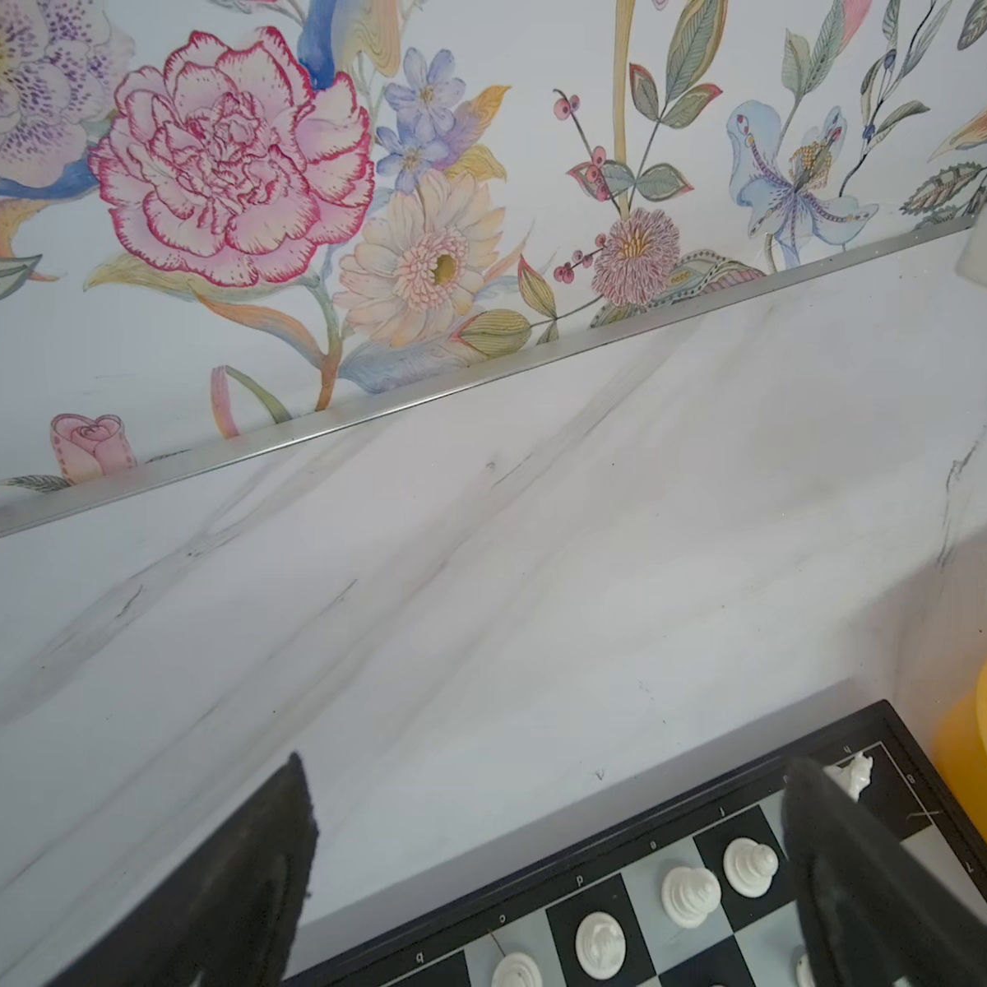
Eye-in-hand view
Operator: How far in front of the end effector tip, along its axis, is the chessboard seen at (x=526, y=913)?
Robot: 71 millimeters
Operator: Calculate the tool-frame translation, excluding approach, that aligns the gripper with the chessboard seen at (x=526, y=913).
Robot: Left: 8 millimeters, down: 170 millimeters
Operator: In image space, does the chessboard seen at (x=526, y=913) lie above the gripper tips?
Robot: No
